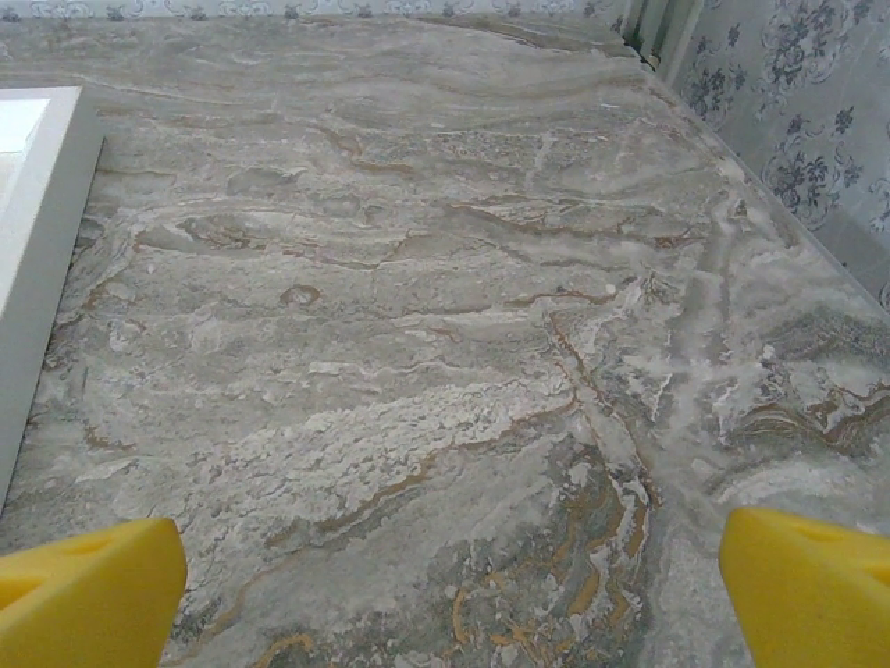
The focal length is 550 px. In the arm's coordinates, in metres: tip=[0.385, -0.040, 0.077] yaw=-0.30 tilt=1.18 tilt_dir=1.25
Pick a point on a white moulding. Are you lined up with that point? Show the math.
White moulding: pixel (50, 132)
Going straight down, the gripper lands at: (439, 632)
Error right in the picture ≈ -0.166 m
Error up in the picture ≈ 0.180 m
Picture right, in the arm's axes = (cos(yaw), sin(yaw)) = (cos(-0.30), sin(-0.30)) = (0.955, -0.296)
Picture up, in the arm's axes = (-sin(yaw), cos(yaw)) = (0.296, 0.955)
Move = error right * picture right + error up * picture up = -0.166 * (0.955, -0.296) + 0.180 * (0.296, 0.955) = (-0.105, 0.221) m
Target = tip + move = (0.385, -0.040) + (-0.105, 0.221) = (0.280, 0.181) m
Distance to move = sqrt((-0.105)^2 + 0.221^2) = 0.245 m
Lined up (within 0.02 m)? 0.245 >= 0.02, so no
